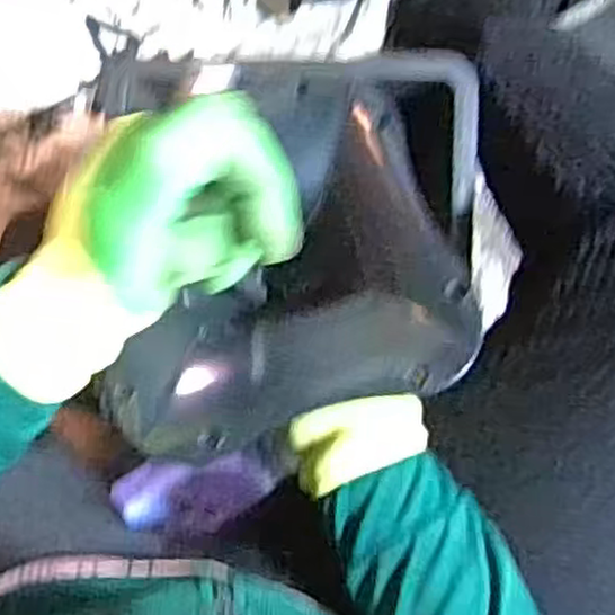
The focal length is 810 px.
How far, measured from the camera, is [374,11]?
0.792 meters

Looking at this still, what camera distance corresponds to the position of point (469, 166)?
575 millimetres

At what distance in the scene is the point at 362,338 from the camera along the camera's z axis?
1.544 feet

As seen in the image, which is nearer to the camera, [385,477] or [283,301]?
[385,477]

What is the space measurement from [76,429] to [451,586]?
0.263 m

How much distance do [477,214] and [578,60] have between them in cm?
13.3

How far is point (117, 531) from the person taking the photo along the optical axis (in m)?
0.564

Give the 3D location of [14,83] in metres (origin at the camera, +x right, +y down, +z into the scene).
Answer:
(-0.310, -0.237, 0.813)

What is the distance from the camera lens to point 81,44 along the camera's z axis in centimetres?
81.0

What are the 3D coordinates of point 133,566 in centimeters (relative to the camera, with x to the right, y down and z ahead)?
(-9.5, 13.9, 44.1)

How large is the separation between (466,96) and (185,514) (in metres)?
0.351

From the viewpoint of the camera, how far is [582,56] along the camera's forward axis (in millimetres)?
614

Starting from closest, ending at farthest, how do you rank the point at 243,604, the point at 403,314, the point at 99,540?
the point at 243,604 < the point at 403,314 < the point at 99,540

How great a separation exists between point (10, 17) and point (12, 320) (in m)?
0.621

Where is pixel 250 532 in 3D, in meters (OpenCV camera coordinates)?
(-0.042, 0.155, 0.580)

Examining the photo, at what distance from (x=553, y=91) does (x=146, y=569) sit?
0.407 metres

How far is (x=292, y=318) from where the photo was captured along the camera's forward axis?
0.483 m

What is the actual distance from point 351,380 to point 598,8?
536 mm

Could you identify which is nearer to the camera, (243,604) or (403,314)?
(243,604)

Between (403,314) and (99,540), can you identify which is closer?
(403,314)

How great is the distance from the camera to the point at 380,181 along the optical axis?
0.466m

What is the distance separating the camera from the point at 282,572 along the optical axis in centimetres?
57.2

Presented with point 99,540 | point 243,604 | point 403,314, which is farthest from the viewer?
point 99,540
